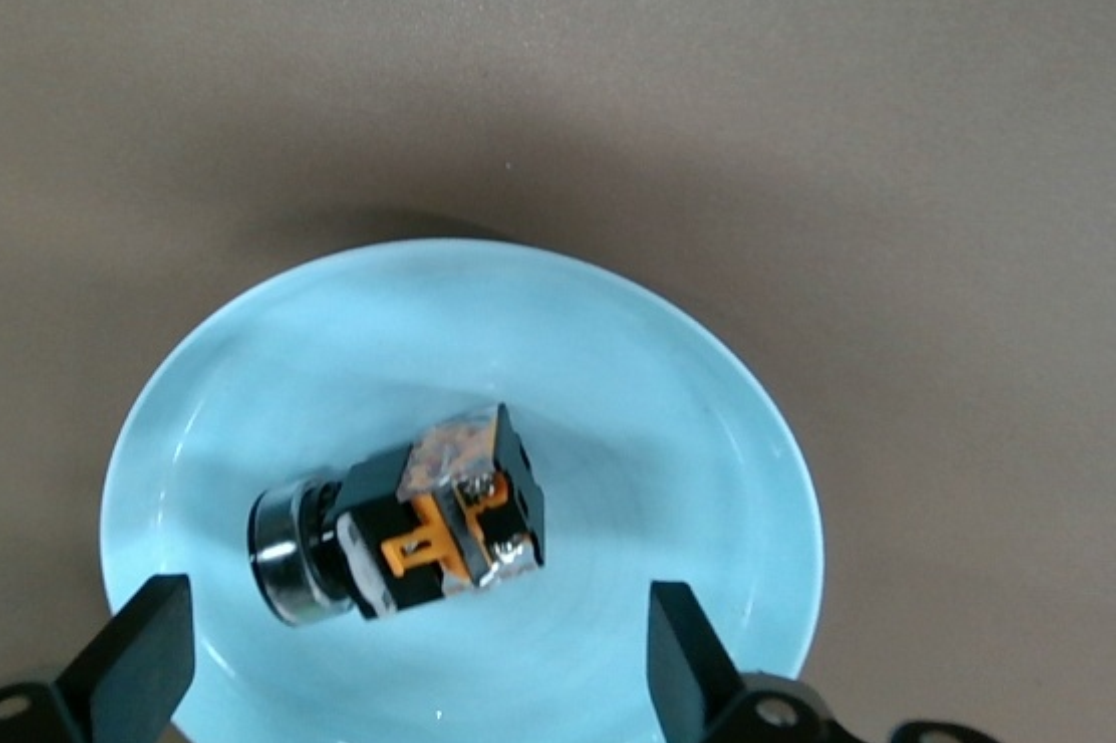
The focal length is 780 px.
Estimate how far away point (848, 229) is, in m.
0.182
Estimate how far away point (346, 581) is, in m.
0.179
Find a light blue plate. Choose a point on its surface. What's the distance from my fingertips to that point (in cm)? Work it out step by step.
Where the fingertips would meet: at (427, 599), depth ≈ 16.4 cm
Light blue plate: at (506, 689), depth ≈ 22.4 cm
Ahead = object depth − fingertip depth = 22.4 − 16.4 = 6.0 cm
Right of the fingertips ≈ 1.9 cm
Down from the fingertips ≈ 4.9 cm
Total distance = √(ahead² + right² + down²) = √(6.0² + 1.9² + 4.9²) = 8.0 cm
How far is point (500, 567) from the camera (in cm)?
17.4
